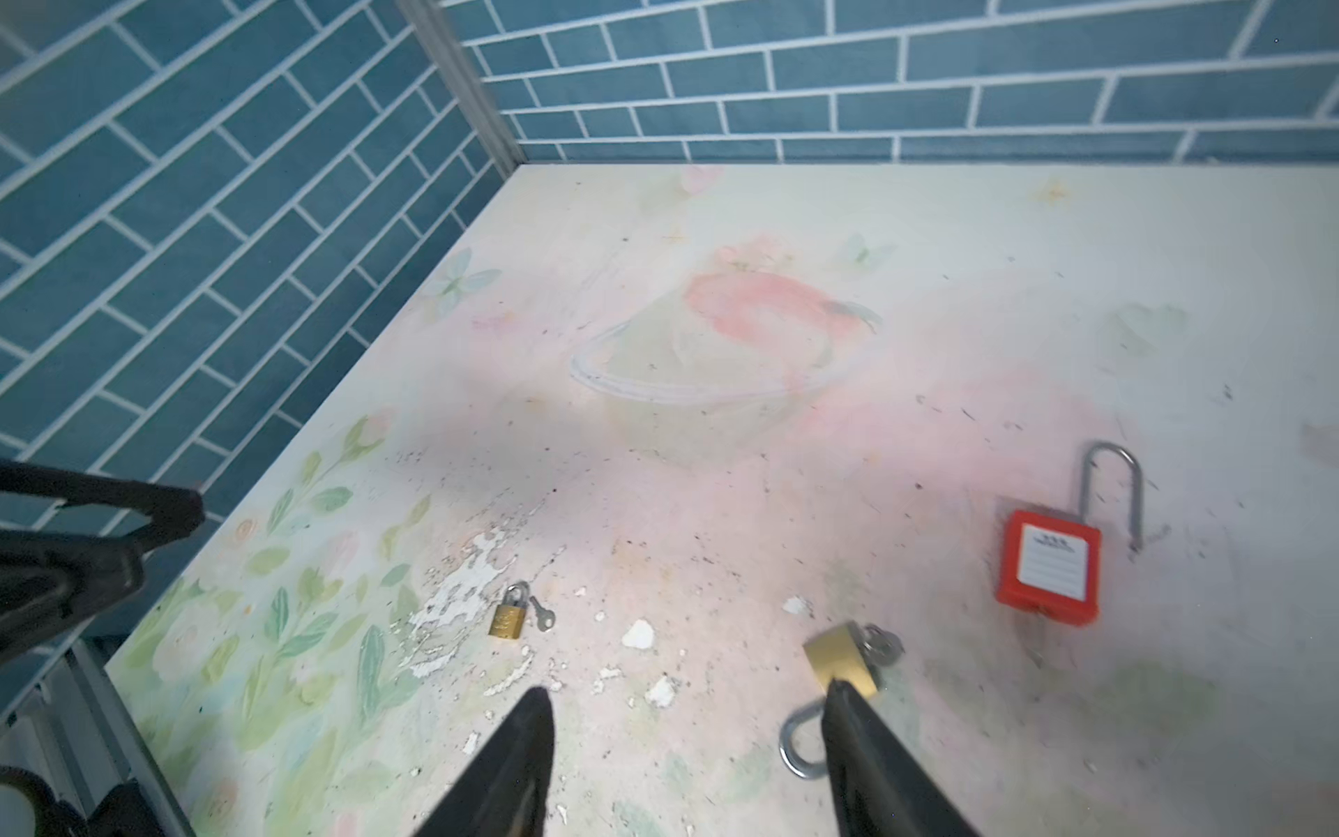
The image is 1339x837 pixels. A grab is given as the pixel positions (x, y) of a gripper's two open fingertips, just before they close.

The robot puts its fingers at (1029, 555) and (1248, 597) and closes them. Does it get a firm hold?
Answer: No

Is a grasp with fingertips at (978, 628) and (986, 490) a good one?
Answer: No

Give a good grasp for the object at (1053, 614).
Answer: [[976, 552], [1113, 591]]

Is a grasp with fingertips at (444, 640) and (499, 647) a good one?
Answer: No

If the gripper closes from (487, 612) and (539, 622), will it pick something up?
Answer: Yes

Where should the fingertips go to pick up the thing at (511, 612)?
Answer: [[488, 616], [534, 626]]

